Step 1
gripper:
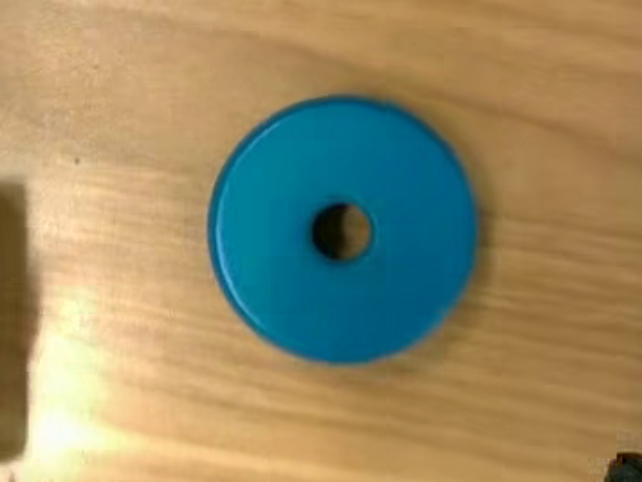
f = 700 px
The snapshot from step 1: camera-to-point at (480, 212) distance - 19.0 centimeters
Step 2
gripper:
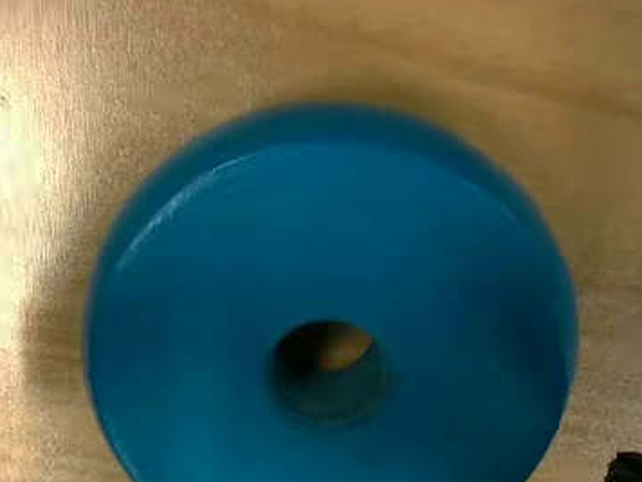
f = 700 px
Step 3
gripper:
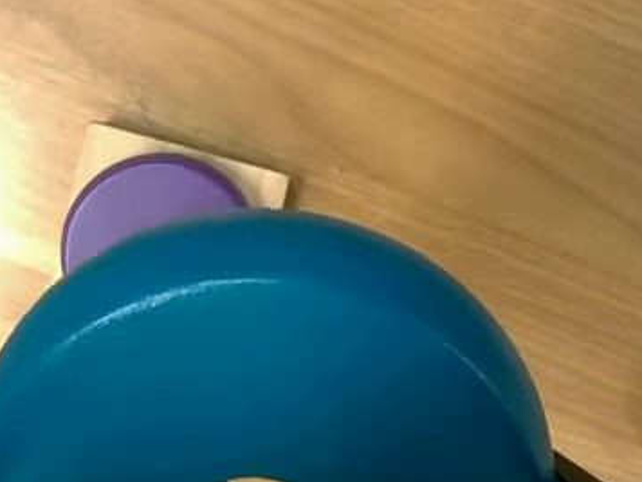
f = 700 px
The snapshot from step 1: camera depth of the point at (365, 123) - 16.9 centimeters
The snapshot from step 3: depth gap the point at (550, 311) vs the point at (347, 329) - 25.5 centimeters
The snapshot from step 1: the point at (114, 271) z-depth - 19.4 centimeters
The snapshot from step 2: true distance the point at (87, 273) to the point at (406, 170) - 5.4 centimeters
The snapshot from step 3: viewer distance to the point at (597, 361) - 33.2 centimeters
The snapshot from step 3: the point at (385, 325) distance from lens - 7.1 centimeters
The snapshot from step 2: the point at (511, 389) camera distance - 9.3 centimeters
